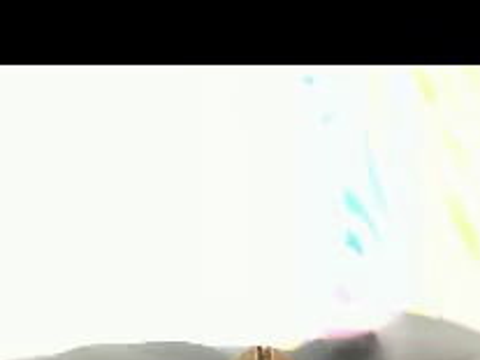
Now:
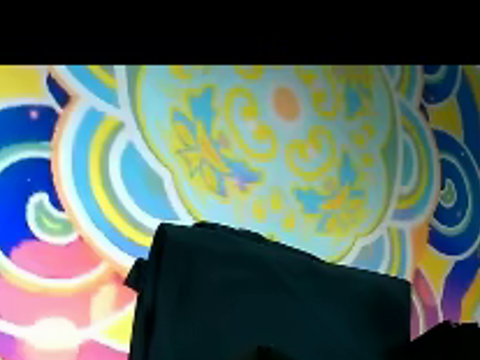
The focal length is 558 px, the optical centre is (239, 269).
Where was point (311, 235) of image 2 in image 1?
[173, 308]
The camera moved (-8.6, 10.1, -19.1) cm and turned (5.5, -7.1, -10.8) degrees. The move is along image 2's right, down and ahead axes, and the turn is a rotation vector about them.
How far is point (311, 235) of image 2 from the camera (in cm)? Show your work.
In image 1: (173, 308)
Lens distortion: small
With the camera's turn undone = (173, 308) rotated by (-5.5, 7.1, 10.8) degrees = (231, 355)
Shift in y = 355 − 235 = 120 px
Pixels from centre = 355 − 269 = 86 px
Depth = (focal length × move down − pixels from centre × move ahead) ÷ shift = (558 × 10.1 − 86 × (-19.1)) ÷ 120 = (5635.8 − (-1642.6)) ÷ 120 = 7278.4 ÷ 120 = 60.7 cm
